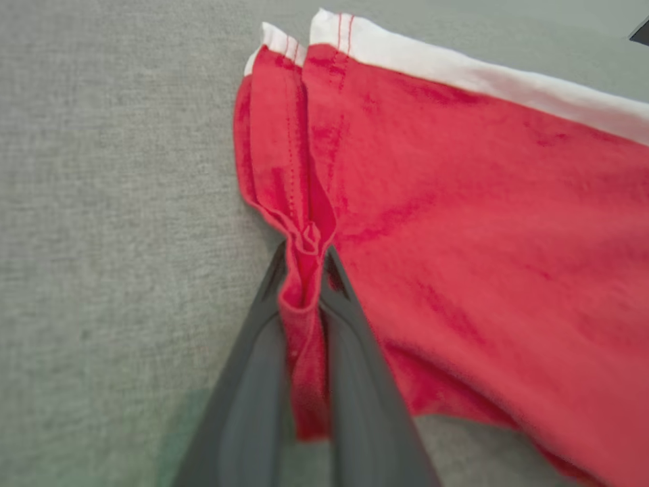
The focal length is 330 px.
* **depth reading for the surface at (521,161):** 15.9 cm
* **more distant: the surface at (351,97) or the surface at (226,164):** the surface at (351,97)
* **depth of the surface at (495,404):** 9.9 cm
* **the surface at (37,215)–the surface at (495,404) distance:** 14.0 cm
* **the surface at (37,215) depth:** 8.4 cm
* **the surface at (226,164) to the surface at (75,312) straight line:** 6.3 cm
